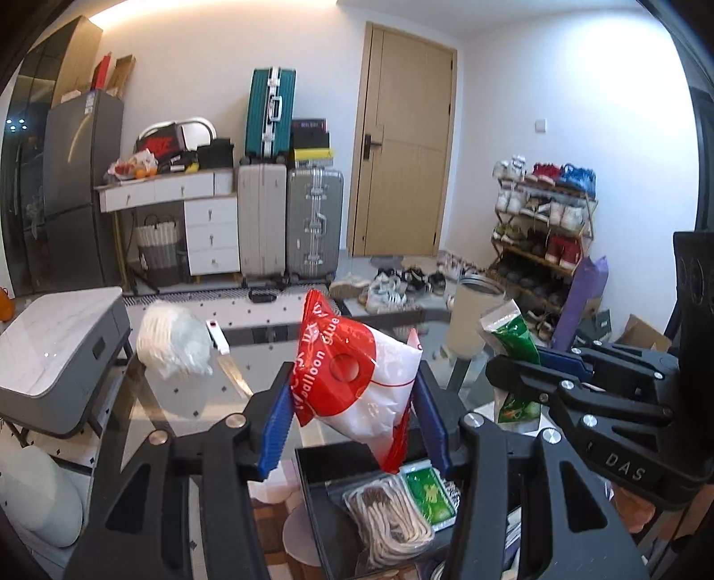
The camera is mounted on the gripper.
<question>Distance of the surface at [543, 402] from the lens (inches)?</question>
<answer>About 4 inches.</answer>
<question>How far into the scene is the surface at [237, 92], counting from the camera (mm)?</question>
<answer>1448 millimetres.</answer>
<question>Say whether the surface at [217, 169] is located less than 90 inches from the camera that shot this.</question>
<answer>Yes</answer>
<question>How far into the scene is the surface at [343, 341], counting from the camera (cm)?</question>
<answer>11 centimetres, roughly.</answer>
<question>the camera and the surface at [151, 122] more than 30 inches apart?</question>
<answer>Yes</answer>
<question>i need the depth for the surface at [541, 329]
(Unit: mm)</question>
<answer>I'd say 1327 millimetres.</answer>
